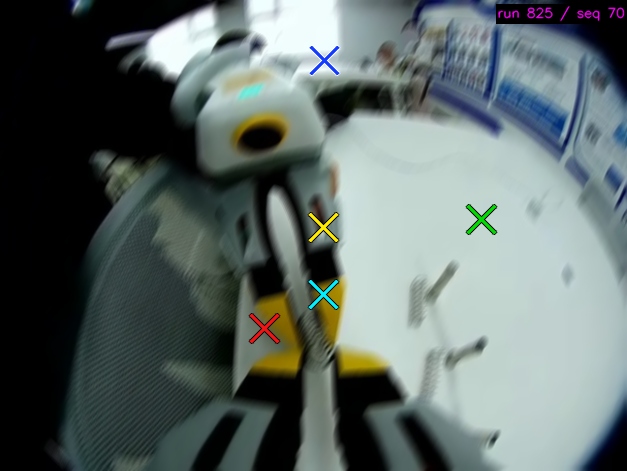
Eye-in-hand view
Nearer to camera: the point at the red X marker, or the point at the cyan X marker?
I'd say the point at the cyan X marker.
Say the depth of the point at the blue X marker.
Its depth is about 3.251 metres.
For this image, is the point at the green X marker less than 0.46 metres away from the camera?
yes
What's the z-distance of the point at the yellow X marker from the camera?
0.151 metres from the camera.
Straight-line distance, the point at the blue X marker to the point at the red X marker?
Roughly 4.676 metres in a straight line.
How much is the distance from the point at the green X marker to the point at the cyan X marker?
Roughly 0.343 metres.
